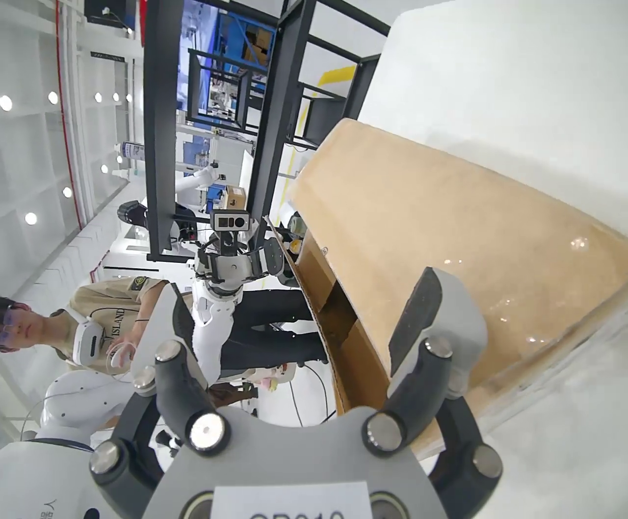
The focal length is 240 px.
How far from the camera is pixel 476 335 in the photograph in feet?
0.242

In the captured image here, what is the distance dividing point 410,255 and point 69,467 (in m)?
0.521

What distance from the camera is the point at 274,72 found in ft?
2.547

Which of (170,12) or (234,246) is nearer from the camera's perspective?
(234,246)

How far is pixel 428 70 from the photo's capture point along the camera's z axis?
1.205 feet

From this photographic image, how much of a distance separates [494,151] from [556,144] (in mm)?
62

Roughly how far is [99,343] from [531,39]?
124.1 cm

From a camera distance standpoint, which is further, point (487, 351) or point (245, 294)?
point (245, 294)

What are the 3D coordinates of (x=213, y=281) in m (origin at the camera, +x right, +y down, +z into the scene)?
(-0.155, 0.038, 0.384)

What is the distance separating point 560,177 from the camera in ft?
0.693

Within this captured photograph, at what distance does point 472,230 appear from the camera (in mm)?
135

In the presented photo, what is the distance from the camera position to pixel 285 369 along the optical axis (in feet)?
3.988

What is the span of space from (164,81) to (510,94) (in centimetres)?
76.4

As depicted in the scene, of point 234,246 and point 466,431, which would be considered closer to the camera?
point 466,431

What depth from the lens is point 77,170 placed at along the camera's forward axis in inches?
149.92

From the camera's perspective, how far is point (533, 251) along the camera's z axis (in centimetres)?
10.9

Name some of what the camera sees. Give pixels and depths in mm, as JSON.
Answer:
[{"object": "cardboard", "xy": [441, 206], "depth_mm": 154}]

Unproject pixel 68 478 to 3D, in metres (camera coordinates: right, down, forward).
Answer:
(-0.328, 0.297, 0.286)
